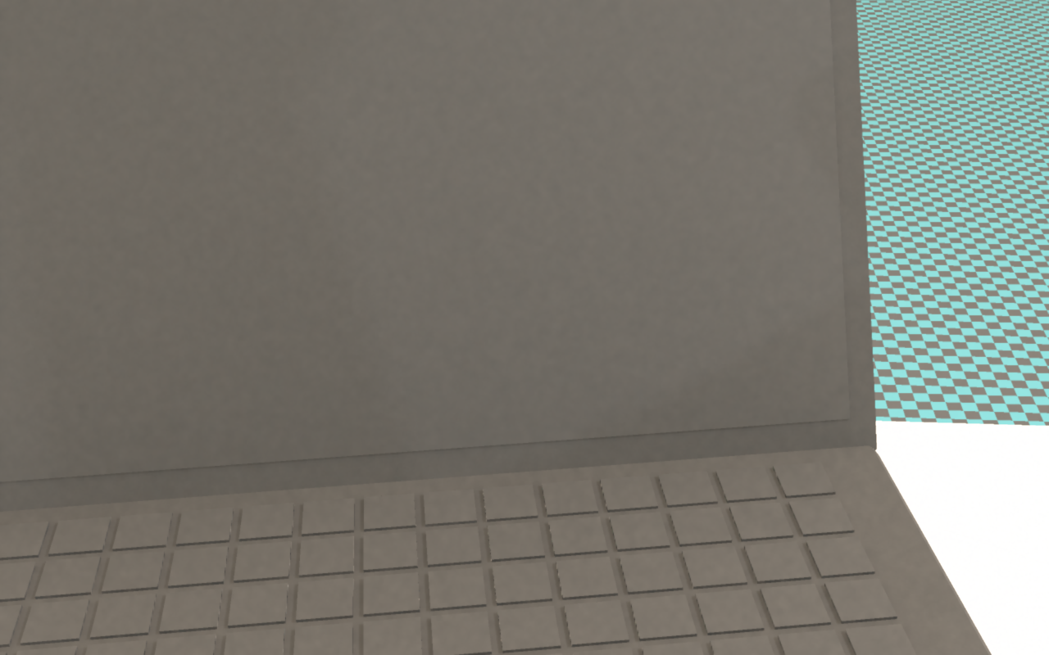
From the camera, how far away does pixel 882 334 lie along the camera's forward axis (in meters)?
2.062

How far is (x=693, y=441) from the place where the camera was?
0.438 m

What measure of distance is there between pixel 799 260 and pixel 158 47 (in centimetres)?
21.7

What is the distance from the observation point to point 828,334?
43.9cm

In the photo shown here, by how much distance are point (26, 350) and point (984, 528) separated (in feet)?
1.015

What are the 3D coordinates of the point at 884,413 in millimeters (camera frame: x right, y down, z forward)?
(510, 122, 1875)

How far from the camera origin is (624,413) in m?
0.435

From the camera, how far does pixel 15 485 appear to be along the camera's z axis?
1.379 ft

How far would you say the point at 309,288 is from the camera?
424 millimetres

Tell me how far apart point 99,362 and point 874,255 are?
6.613 ft

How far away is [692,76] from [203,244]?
16.6 cm

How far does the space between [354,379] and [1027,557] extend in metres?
0.218

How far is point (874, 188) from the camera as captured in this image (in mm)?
2523

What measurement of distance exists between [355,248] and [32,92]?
11.1 cm

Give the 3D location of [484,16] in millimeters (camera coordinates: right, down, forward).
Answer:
(-13, -100, 424)

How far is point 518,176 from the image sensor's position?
428 mm

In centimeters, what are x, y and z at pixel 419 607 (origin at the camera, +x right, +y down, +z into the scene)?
(-3.0, 8.0, 37.7)

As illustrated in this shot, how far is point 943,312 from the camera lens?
211.7 centimetres
